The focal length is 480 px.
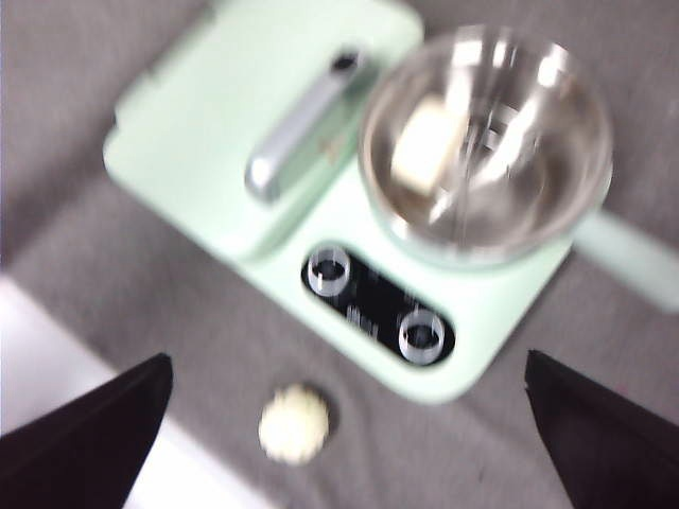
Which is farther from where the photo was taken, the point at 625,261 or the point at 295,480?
the point at 295,480

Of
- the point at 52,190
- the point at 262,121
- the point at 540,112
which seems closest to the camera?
the point at 540,112

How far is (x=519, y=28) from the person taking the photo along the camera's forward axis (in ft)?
1.553

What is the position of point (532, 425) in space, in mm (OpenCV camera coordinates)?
(151, 142, 393)

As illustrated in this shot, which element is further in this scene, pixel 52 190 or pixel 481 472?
pixel 52 190

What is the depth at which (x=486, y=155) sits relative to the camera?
33.7cm

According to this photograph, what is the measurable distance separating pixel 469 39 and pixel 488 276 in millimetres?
169

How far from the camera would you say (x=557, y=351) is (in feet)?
1.326

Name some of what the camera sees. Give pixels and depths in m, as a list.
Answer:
- pale bun (294,423): 0.390 m
- cream bun (430,144): 0.318 m

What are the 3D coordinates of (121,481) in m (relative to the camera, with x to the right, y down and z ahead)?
(-0.048, 0.048, 0.101)

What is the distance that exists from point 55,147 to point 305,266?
1.042 feet

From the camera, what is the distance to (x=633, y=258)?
29.6 centimetres

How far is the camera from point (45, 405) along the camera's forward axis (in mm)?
441

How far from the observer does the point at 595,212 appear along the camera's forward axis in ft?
1.010

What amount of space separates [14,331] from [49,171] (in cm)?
16.4

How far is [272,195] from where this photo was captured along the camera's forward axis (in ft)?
1.158

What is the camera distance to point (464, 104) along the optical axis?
0.340m

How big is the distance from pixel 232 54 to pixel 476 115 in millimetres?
205
